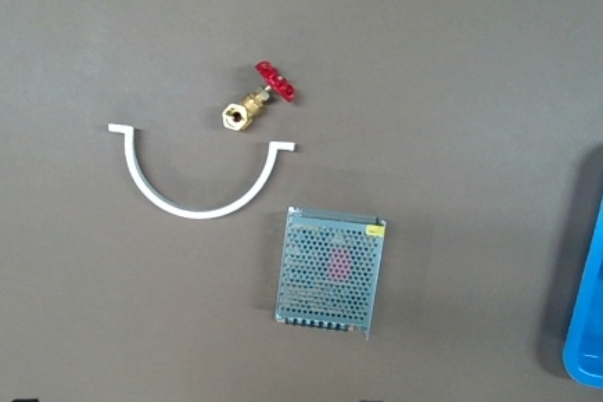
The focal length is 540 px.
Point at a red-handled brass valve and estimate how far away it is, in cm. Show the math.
Pixel: (239, 117)
Edge pixels: (228, 128), (281, 75)
Span in pixels = √((281 - 228)² + (128 - 75)²) = 75 px
Real span ≈ 7.5 cm
Distance = focal length × real span / span in pixels = 540 × 7.5 / 75 = 54.0 cm
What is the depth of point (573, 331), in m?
0.564
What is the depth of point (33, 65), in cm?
58.5
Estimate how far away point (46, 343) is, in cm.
63.1
